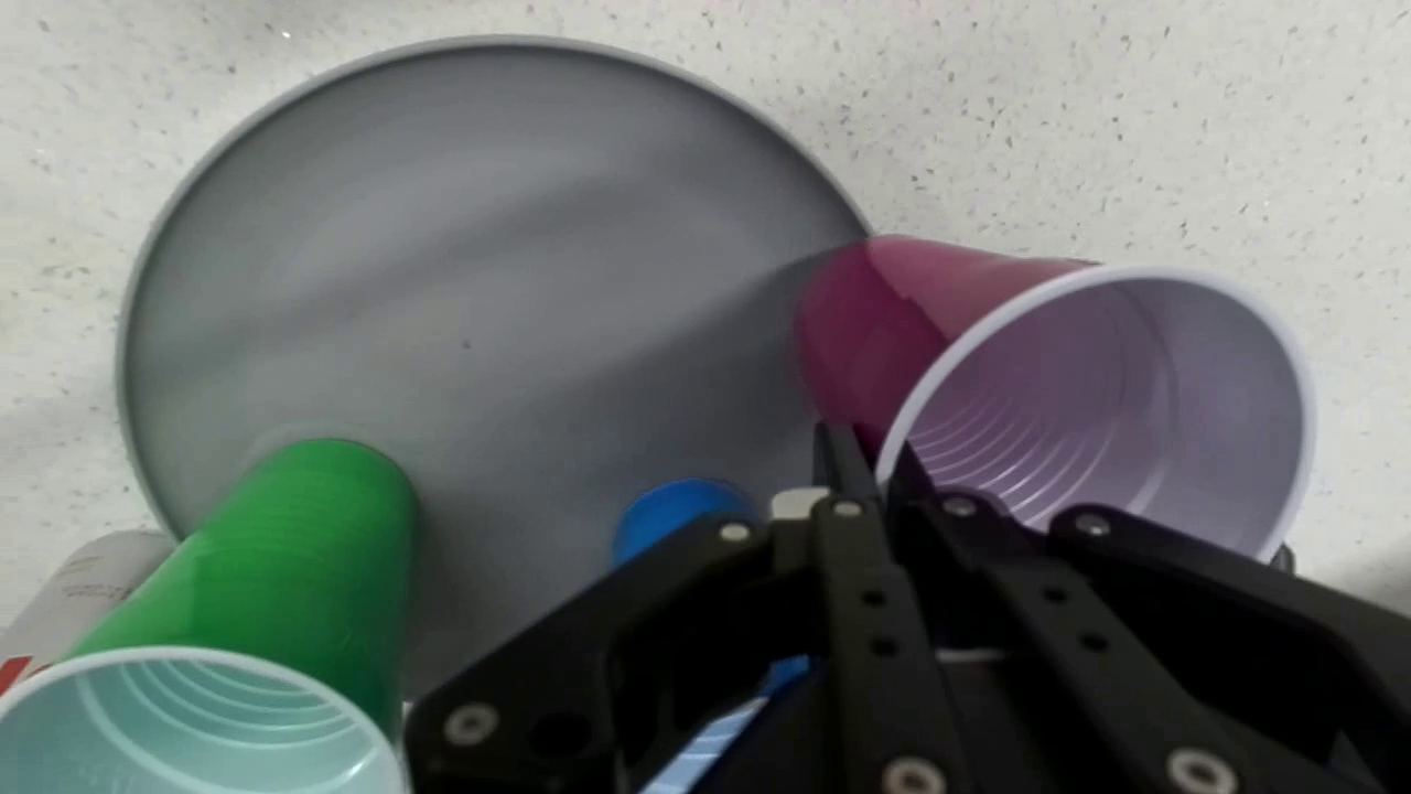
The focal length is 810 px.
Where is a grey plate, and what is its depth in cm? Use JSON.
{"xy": [467, 279], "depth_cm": 26.0}
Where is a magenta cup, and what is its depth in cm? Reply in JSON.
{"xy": [1080, 382], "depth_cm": 21.7}
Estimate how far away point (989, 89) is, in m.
0.257
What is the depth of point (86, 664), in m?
0.170
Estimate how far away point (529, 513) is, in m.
0.304
